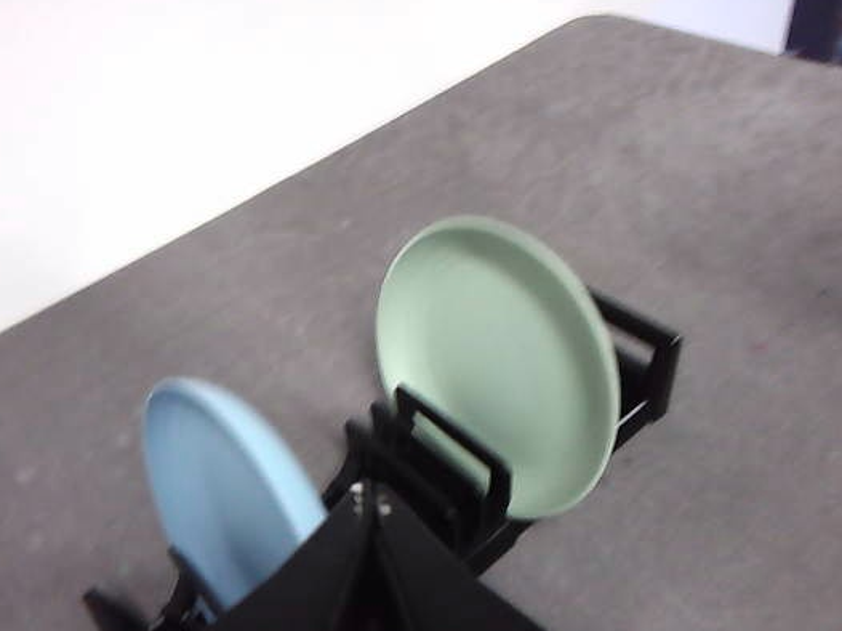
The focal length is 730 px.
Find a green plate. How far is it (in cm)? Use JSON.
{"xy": [492, 330], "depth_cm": 47.7}
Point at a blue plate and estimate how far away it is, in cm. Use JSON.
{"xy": [239, 505], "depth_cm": 43.5}
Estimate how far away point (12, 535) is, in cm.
55.7
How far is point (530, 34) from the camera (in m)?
1.017
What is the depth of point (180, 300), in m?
0.728
